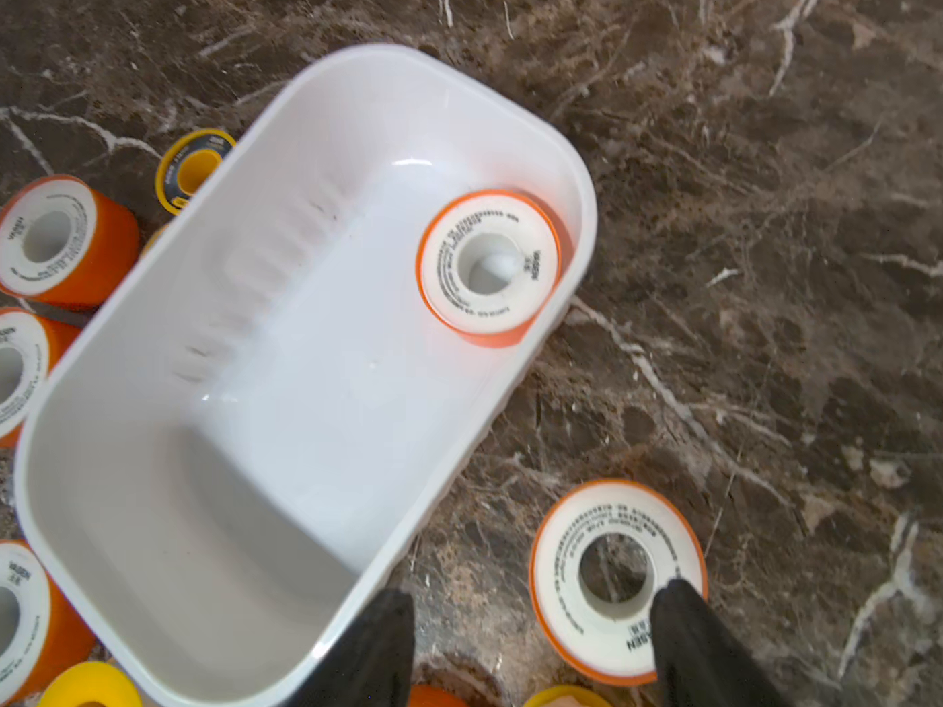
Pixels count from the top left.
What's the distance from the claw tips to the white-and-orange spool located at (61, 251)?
0.332m
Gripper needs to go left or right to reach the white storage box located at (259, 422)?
left
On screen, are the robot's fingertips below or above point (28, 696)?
above
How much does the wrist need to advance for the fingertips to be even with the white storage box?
0.136m
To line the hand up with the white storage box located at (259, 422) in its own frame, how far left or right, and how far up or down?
0.148m to the left; 0.054m down
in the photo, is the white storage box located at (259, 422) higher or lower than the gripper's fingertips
higher
